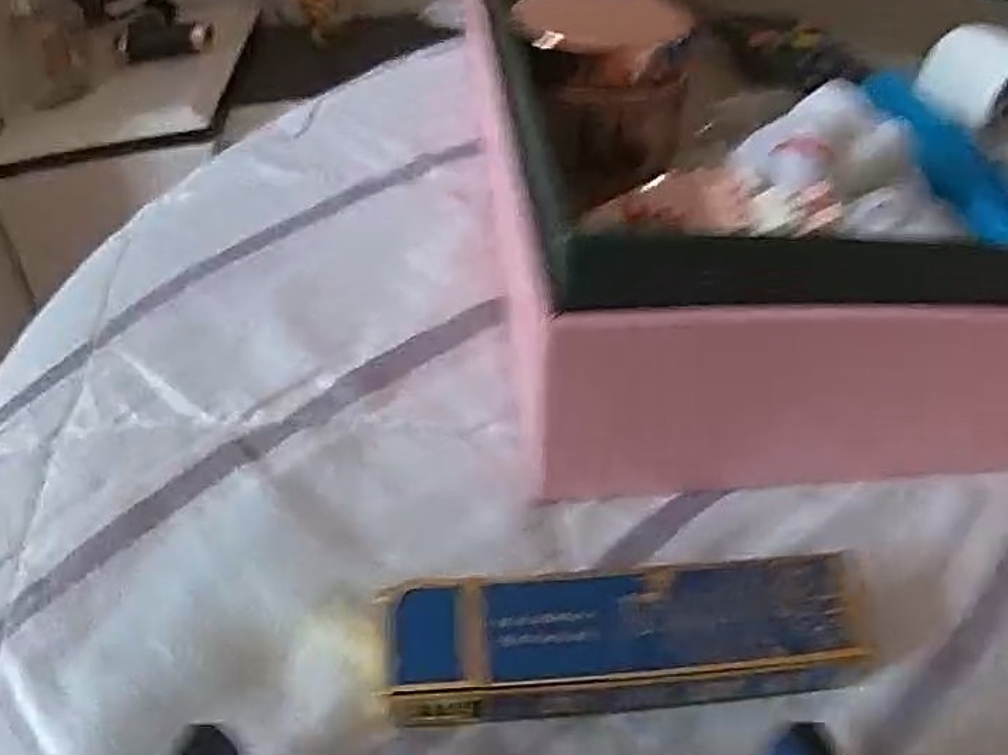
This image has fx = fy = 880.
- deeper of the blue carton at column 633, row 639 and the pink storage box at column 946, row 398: pink storage box
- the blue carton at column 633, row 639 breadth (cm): 2
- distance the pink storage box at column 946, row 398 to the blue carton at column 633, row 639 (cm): 8
